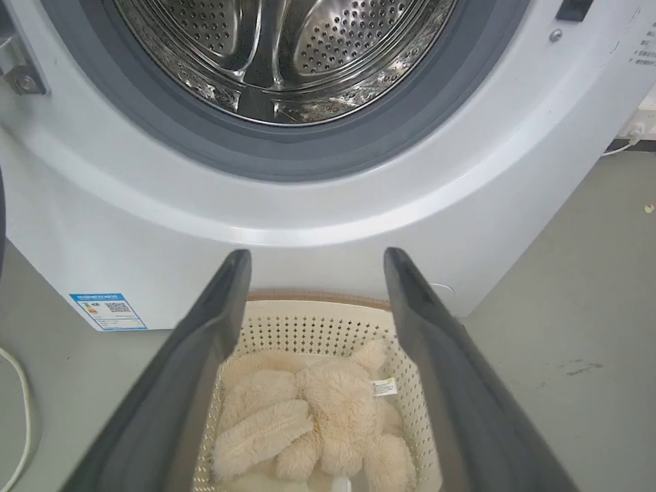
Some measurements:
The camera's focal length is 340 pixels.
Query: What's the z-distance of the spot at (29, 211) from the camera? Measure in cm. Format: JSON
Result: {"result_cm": 30.7}
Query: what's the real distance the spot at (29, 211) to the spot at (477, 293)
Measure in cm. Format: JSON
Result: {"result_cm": 56.2}
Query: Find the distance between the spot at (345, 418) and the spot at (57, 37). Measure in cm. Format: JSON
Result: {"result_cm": 42.5}
